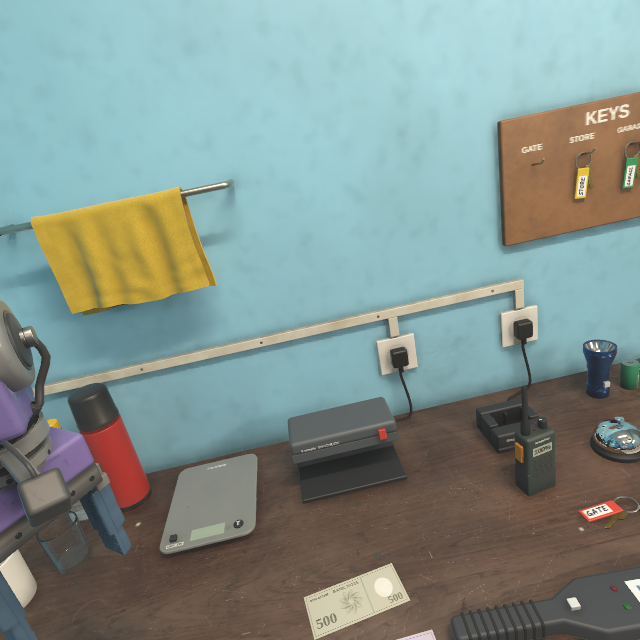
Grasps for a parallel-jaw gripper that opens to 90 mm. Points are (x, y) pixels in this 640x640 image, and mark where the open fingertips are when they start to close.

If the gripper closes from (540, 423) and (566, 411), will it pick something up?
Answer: No

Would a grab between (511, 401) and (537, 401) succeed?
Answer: Yes

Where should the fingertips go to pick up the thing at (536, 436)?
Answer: [[518, 395], [540, 408]]

